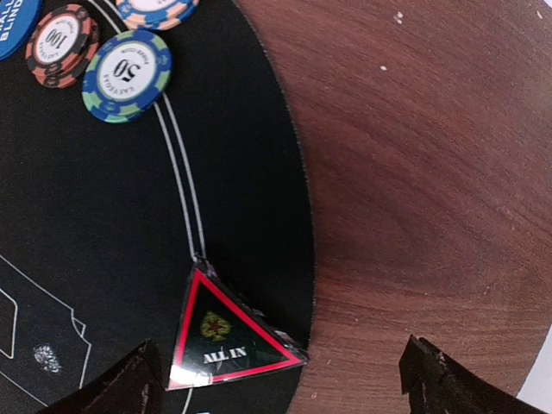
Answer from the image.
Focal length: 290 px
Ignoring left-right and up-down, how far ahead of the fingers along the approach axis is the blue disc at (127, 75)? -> 5.3 centimetres
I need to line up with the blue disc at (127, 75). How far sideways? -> Left by 6.6 centimetres
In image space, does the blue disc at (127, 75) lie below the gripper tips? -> No
